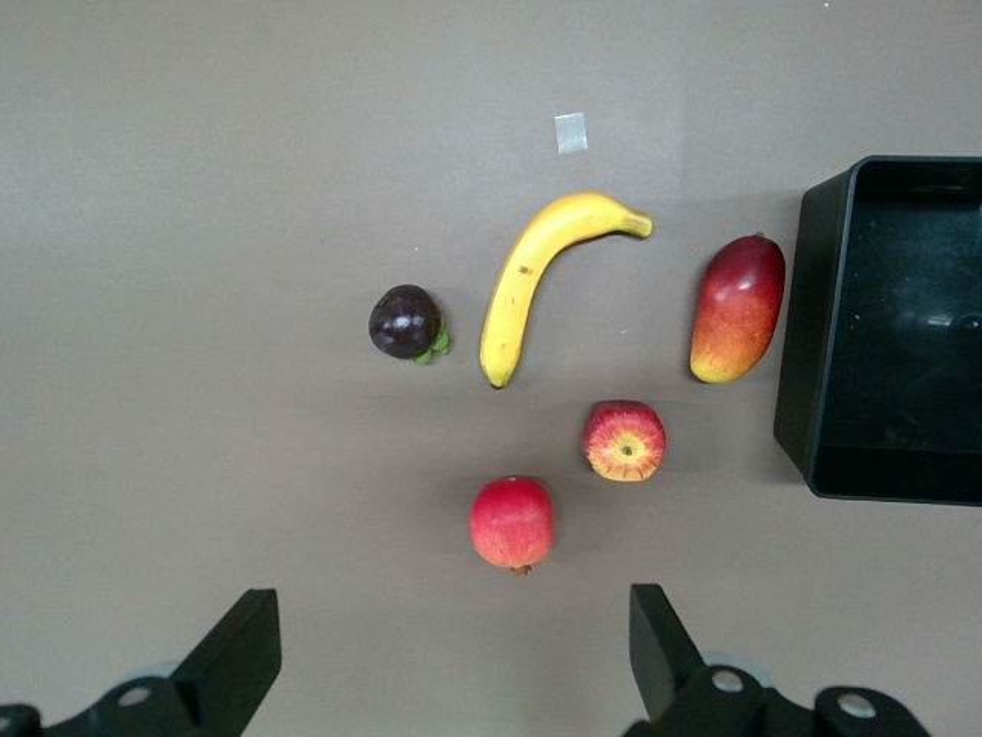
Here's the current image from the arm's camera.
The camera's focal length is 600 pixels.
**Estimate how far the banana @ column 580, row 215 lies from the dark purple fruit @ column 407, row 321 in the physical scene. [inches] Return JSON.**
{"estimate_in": 6.4}

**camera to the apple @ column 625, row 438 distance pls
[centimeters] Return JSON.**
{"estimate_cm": 47.2}

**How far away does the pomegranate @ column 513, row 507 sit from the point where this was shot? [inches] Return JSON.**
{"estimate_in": 19.7}

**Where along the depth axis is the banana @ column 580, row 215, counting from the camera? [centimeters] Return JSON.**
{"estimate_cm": 47.1}

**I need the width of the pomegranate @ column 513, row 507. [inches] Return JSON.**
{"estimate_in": 2.8}

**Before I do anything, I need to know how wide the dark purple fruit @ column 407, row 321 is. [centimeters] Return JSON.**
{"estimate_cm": 6.0}

